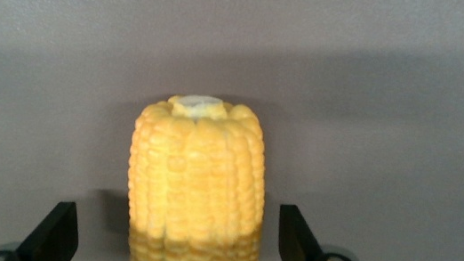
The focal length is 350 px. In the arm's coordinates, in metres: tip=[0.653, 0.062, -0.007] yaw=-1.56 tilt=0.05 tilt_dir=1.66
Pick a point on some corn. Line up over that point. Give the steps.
Corn: at (196, 188)
Spot straight below the gripper: (181, 212)
Error right in the image ≈ 0.010 m
Error up in the image ≈ 0.033 m
Image right, in the arm's axes = (cos(yaw), sin(yaw)) = (cos(-1.56), sin(-1.56)) = (0.011, -1.000)
Image up, in the arm's axes = (-sin(yaw), cos(yaw)) = (1.000, 0.011)
Move = error right × image right + error up × image up = 0.010 × (0.011, -1.000) + 0.033 × (1.000, 0.011) = (0.033, -0.010) m
Goal = tip + move = (0.653, 0.062) + (0.033, -0.010) = (0.686, 0.052) m
Distance to move = √(0.033² + (-0.010)²) = 0.034 m
Lined up already (within 0.02 m)? 0.034 ≥ 0.02, so no
